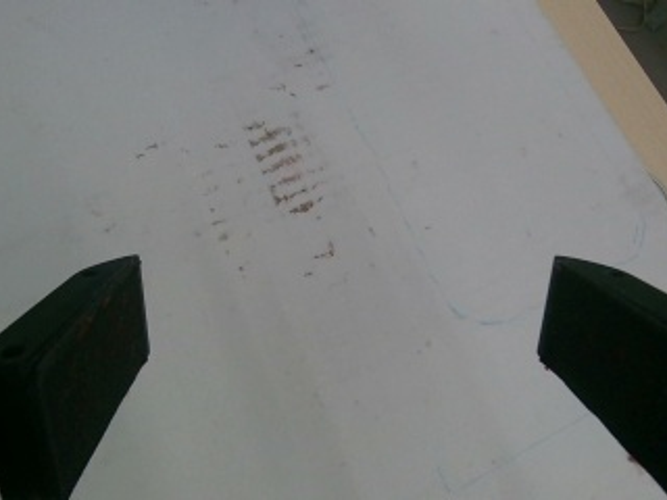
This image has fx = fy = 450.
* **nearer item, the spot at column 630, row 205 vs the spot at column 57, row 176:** The spot at column 57, row 176.
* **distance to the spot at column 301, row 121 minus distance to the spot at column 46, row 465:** 25.4 centimetres.
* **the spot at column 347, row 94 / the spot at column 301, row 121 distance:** 4.2 centimetres.
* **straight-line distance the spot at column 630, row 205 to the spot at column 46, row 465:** 39.9 centimetres.
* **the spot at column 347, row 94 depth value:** 32.8 centimetres.
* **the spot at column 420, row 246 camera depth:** 30.5 centimetres.
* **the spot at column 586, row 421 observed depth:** 29.6 centimetres.
